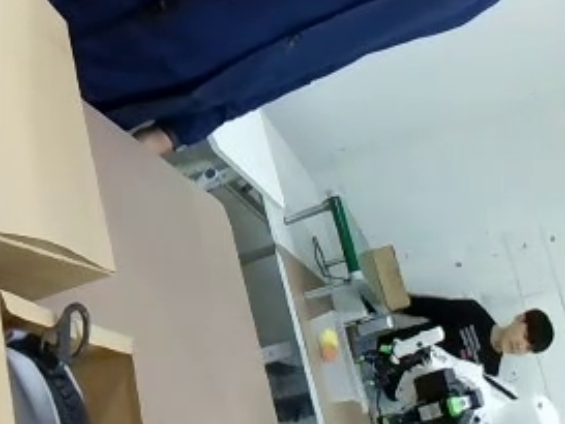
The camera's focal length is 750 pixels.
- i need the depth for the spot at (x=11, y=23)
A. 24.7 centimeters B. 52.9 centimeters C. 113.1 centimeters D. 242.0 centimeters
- B.
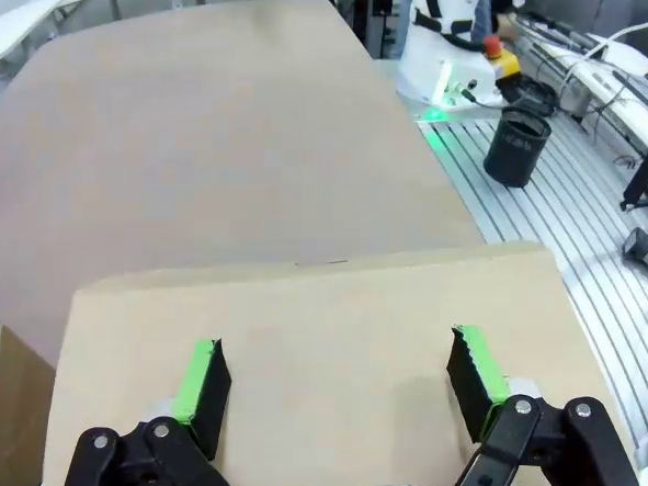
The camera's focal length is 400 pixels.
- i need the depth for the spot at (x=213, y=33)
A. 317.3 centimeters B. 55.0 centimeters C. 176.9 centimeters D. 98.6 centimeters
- B.
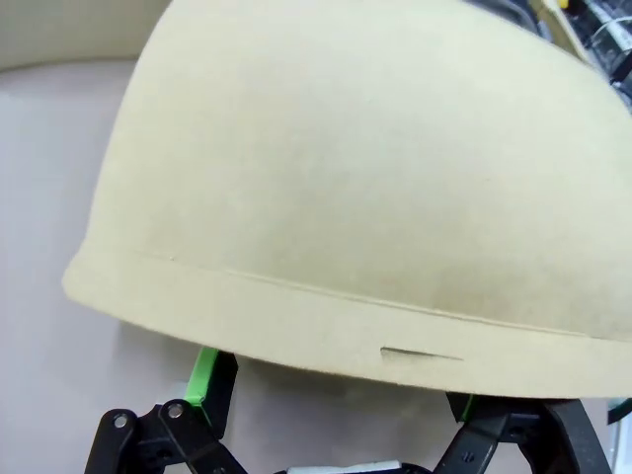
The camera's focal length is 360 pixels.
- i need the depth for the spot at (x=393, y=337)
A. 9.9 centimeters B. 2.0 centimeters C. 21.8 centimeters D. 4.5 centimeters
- A.
